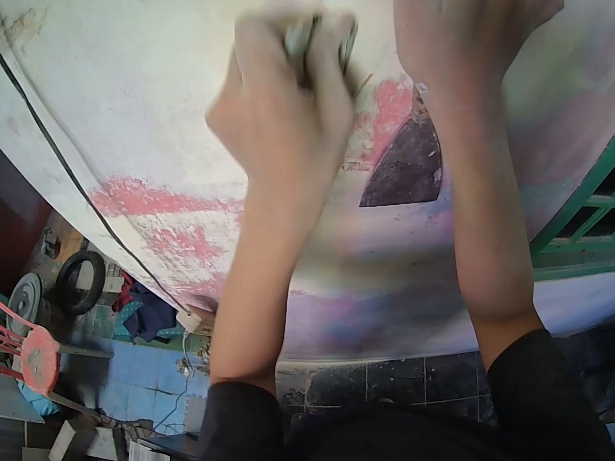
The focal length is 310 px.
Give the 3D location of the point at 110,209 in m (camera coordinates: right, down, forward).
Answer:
(-0.265, -0.030, 0.349)

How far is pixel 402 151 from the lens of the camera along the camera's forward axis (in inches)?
9.86

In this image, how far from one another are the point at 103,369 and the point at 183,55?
6.459 feet

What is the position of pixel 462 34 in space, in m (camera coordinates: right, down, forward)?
(0.077, -0.100, 0.116)

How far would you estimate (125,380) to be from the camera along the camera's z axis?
140.1cm

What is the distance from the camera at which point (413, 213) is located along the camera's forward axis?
347mm

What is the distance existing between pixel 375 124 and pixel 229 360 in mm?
269

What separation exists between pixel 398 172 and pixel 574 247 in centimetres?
58.2

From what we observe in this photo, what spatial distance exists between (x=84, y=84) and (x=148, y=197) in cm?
16.5

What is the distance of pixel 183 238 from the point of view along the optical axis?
0.41 meters

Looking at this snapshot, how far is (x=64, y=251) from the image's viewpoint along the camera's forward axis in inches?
76.57

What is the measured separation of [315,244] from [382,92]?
0.779 ft

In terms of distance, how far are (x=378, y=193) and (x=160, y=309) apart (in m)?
1.16

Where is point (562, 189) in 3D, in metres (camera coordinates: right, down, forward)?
(0.336, -0.057, 0.296)

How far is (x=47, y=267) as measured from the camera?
1.84 meters

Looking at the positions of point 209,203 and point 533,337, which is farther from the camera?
point 209,203

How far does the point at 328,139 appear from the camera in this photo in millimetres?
175

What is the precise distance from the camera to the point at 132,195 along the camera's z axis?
0.32 meters

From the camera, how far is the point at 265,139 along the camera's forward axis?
0.16 m

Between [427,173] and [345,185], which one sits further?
[345,185]
